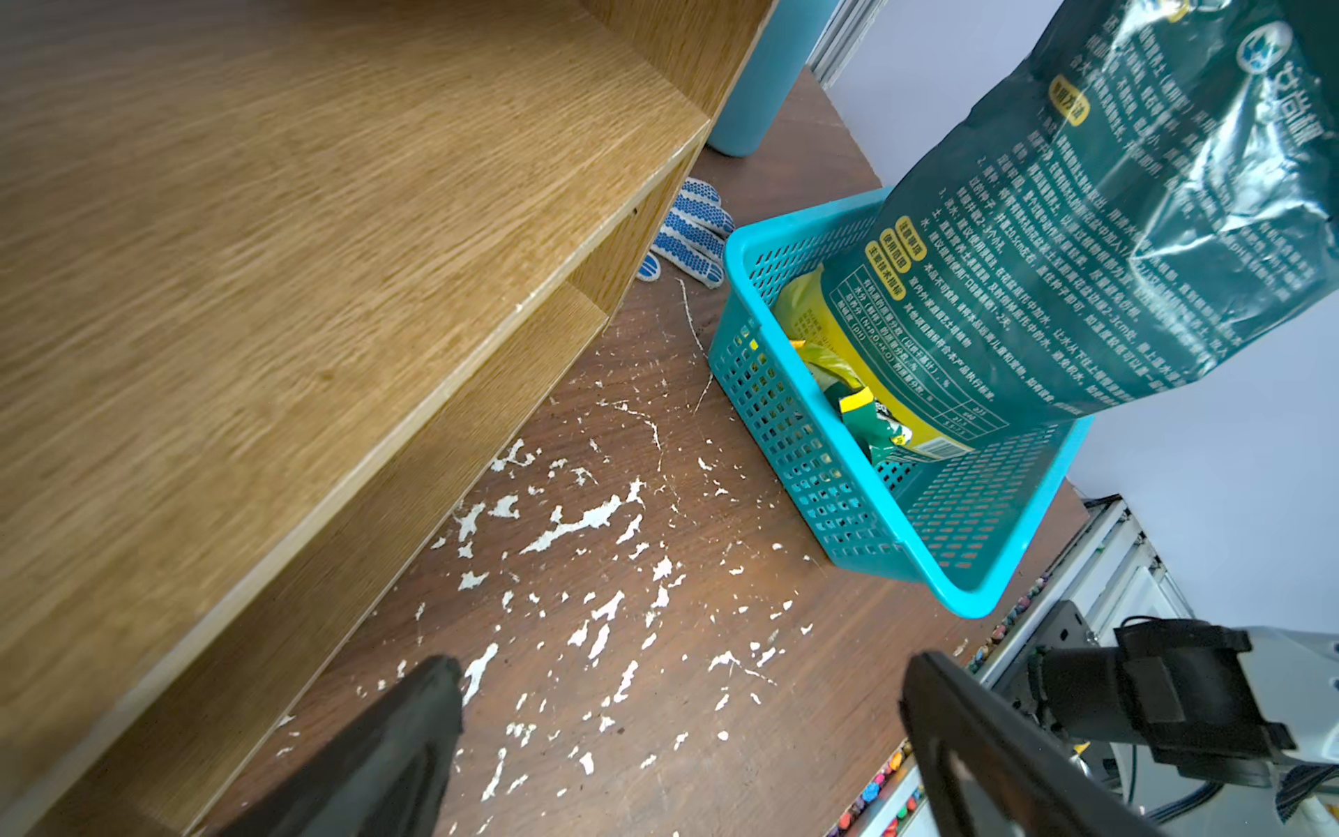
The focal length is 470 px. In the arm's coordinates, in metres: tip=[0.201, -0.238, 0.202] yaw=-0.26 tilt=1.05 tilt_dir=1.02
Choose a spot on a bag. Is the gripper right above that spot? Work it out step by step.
Bag: at (1109, 231)
Going straight down, the gripper lands at: (511, 688)
Error right in the image ≈ 0.241 m
Error up in the image ≈ 0.201 m
Image right, in the arm's axes = (cos(yaw), sin(yaw)) = (cos(-0.26), sin(-0.26)) = (0.966, -0.257)
Image up, in the arm's axes = (-sin(yaw), cos(yaw)) = (0.257, 0.966)
Move = error right × image right + error up × image up = 0.241 × (0.966, -0.257) + 0.201 × (0.257, 0.966) = (0.284, 0.132) m
Goal = tip + move = (0.201, -0.238) + (0.284, 0.132) = (0.485, -0.106) m
Distance to move = √(0.284² + 0.132²) = 0.313 m
Lined up (within 0.02 m)? 0.313 ≥ 0.02, so no
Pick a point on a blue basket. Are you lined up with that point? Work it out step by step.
Blue basket: at (987, 492)
Going straight down, the gripper lands at: (511, 688)
Error right in the image ≈ 0.328 m
Error up in the image ≈ 0.127 m
Image right, in the arm's axes = (cos(yaw), sin(yaw)) = (cos(-0.26), sin(-0.26)) = (0.966, -0.257)
Image up, in the arm's axes = (-sin(yaw), cos(yaw)) = (0.257, 0.966)
Move = error right × image right + error up × image up = 0.328 × (0.966, -0.257) + 0.127 × (0.257, 0.966) = (0.349, 0.038) m
Goal = tip + move = (0.201, -0.238) + (0.349, 0.038) = (0.550, -0.200) m
Distance to move = √(0.349² + 0.038²) = 0.351 m
Lined up (within 0.02 m)? 0.351 ≥ 0.02, so no
